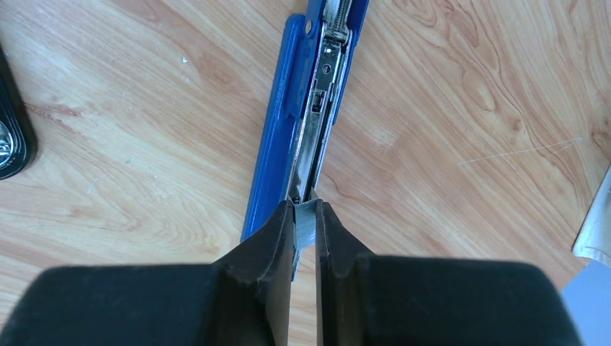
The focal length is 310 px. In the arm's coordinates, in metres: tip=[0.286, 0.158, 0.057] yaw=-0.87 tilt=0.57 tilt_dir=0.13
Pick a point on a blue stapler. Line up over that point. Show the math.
Blue stapler: pixel (321, 32)
Spot straight below the gripper: (274, 182)
Offset right in the image ≈ 0.020 m
Offset up in the image ≈ 0.078 m
Image right, in the arm's axes = (cos(yaw), sin(yaw)) = (cos(-0.87), sin(-0.87)) = (0.645, -0.764)
Image up, in the arm's axes = (-sin(yaw), cos(yaw)) = (0.764, 0.645)
Move = offset right × image right + offset up × image up = 0.020 × (0.645, -0.764) + 0.078 × (0.764, 0.645) = (0.072, 0.035) m
Goal = tip + move = (0.286, 0.158) + (0.072, 0.035) = (0.358, 0.193) m
Length of the move = √(0.072² + 0.035²) = 0.080 m
Lined up before the move (within 0.02 m)? 0.080 ≥ 0.02, so no
